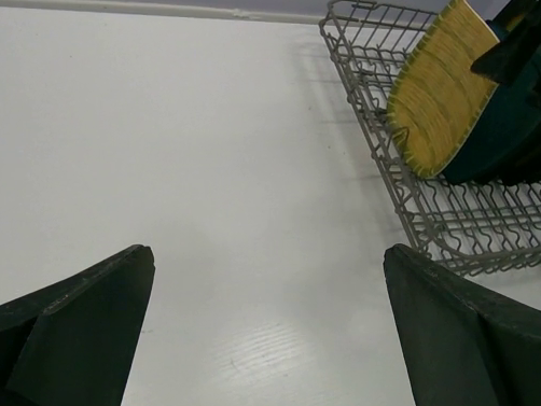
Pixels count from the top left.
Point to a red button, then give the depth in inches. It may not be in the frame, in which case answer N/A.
N/A

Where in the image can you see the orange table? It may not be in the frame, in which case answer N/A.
N/A

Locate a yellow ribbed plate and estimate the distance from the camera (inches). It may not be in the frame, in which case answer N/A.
(439, 85), 20.6 inches

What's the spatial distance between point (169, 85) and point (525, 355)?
Approximately 22.1 inches.

